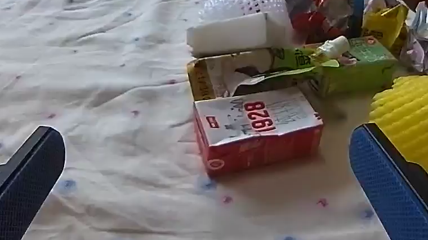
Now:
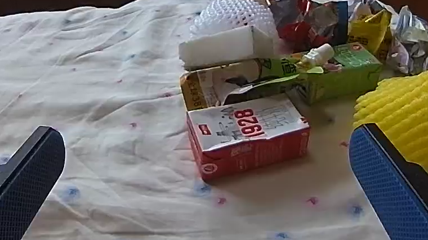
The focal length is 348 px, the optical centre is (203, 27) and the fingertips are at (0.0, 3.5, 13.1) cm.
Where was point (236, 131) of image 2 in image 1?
[245, 125]
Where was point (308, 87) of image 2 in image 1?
[320, 81]
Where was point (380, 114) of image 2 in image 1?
[398, 114]
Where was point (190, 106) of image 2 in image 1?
[197, 96]
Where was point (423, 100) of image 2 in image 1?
out of view
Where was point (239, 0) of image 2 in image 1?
out of view
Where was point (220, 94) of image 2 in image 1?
[229, 84]
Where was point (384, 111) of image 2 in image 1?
[402, 111]
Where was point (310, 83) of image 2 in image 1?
[323, 76]
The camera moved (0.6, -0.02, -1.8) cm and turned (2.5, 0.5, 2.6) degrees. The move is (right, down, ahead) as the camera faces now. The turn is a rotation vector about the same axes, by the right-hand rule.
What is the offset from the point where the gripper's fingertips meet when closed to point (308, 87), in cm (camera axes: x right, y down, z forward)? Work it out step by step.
Same point in image 1: (320, 81)
Lens distortion: too large to triangulate
Depth ~ 30.7 cm
Right of the camera ~ 9.6 cm
Down from the camera ~ 5.5 cm
From the fingertips = (right, down, depth) - fingertips = (9.6, 5.5, 30.7) - (0.0, 3.5, 13.1) = (9.6, 2.0, 17.6) cm
Would closing now pinch that exact spot? no
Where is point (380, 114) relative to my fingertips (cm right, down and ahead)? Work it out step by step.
Same point in image 1: (398, 114)
Lens distortion: too large to triangulate
Depth ~ 22.2 cm
Right of the camera ~ 12.8 cm
Down from the camera ~ 6.2 cm
From the fingertips = (right, down, depth) - fingertips = (12.8, 6.2, 22.2) - (0.0, 3.5, 13.1) = (12.8, 2.7, 9.1) cm
Would closing now pinch that exact spot? no
